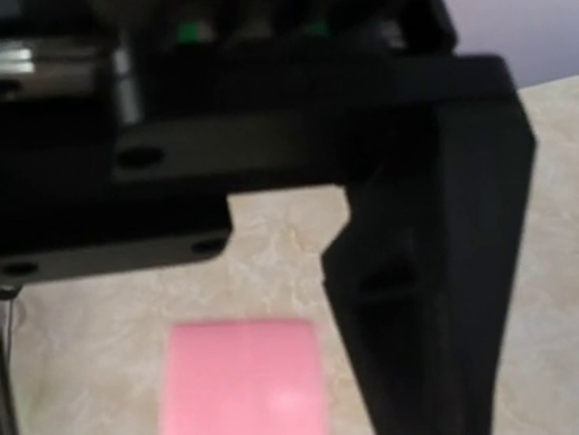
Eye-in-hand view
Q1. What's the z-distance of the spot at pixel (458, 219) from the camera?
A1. It's about 12.6 cm away.

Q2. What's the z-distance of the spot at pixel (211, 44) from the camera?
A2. It's about 11.9 cm away.

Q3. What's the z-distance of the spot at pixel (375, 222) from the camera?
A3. It's about 15.1 cm away.

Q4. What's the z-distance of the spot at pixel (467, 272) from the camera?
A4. It's about 12.6 cm away.

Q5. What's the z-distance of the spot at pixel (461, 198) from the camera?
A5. It's about 12.6 cm away.

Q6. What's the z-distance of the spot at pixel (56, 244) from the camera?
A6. It's about 14.5 cm away.

